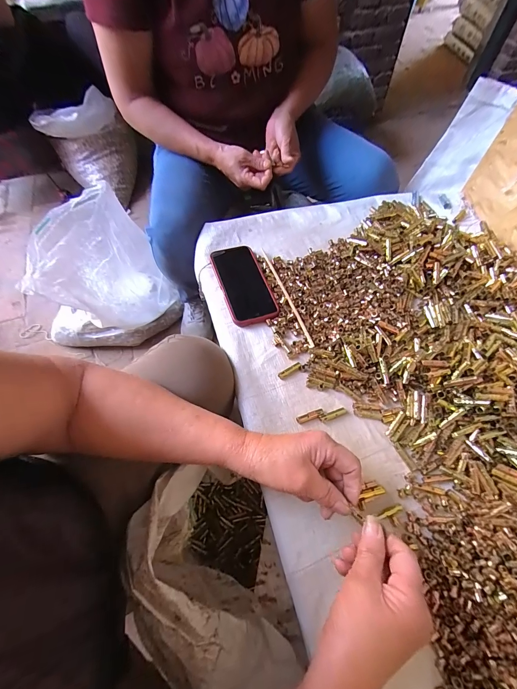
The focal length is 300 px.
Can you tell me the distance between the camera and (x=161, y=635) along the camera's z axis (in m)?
0.337

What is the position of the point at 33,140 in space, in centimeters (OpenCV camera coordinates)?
(-65.1, -59.0, 88.4)

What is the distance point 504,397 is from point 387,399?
0.465 ft

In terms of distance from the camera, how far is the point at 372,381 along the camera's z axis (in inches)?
17.31

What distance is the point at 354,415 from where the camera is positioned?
16.95 inches

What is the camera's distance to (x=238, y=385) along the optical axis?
43.8cm

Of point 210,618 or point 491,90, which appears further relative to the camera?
point 491,90

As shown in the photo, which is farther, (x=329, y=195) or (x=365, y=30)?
(x=365, y=30)

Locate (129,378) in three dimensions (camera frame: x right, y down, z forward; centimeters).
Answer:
(-14.8, 3.9, 35.0)

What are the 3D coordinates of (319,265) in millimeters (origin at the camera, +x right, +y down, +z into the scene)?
(110, -143, 551)

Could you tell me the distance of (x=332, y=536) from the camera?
359 mm

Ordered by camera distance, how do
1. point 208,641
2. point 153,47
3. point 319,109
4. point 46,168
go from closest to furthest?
point 208,641 < point 153,47 < point 46,168 < point 319,109

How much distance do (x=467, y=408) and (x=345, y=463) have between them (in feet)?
0.691

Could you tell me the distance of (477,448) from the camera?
395 mm

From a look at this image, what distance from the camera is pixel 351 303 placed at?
0.511m

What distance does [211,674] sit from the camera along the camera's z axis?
1.095ft

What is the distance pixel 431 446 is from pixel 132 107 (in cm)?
74.9

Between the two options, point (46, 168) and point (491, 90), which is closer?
point (491, 90)

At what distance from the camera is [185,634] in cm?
33.0

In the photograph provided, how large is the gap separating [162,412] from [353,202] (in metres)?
0.568

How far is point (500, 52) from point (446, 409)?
2.109 meters

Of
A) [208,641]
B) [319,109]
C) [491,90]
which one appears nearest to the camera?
[208,641]

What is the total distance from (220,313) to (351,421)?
0.867ft
